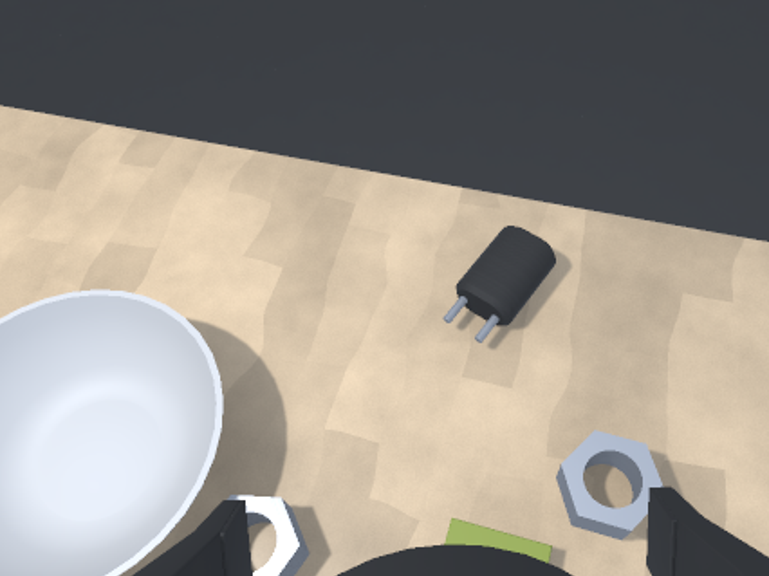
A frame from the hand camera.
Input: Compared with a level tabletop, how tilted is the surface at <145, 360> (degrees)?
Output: 43°
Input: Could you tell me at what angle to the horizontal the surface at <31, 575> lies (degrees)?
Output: 51°
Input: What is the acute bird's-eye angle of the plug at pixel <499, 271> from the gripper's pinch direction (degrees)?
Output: 52°
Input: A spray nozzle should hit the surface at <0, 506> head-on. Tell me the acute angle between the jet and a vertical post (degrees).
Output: 37°
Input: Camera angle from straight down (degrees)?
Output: 32°
